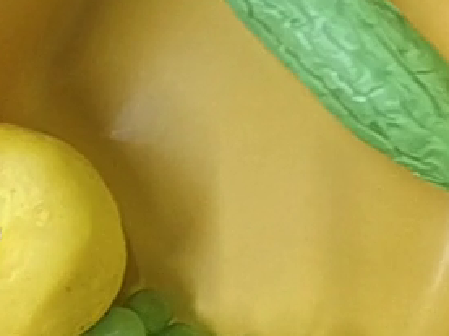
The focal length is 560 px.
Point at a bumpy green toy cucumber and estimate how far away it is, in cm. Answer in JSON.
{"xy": [313, 10], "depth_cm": 16.8}
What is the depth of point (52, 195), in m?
0.151
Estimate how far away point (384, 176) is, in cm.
19.6
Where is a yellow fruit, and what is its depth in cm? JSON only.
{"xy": [7, 226], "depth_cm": 15.1}
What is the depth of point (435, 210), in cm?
19.1
